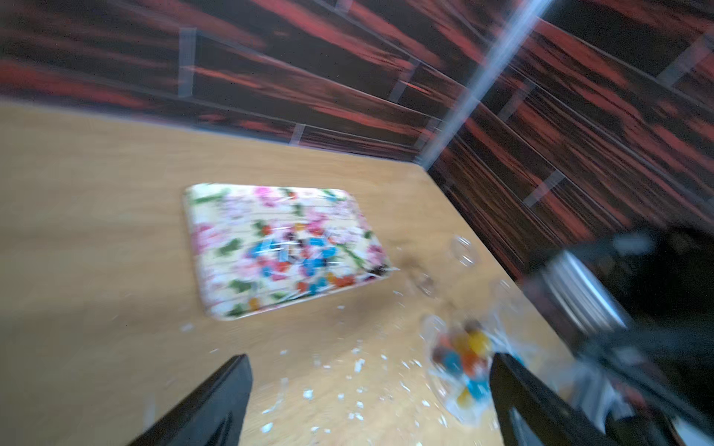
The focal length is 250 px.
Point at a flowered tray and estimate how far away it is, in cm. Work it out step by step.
Position in the image: (286, 245)
Opposite edges: (194, 255), (367, 223)
Size in the image = √((367 - 194)² + (255 - 223)²) = 176 px
Real size ≈ 30.0 cm
Distance from the camera = focal length × real size / size in the image = 250 × 30.0 / 176 = 42.6 cm
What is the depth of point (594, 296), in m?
0.133
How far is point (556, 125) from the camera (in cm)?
65.0
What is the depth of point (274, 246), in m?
0.381
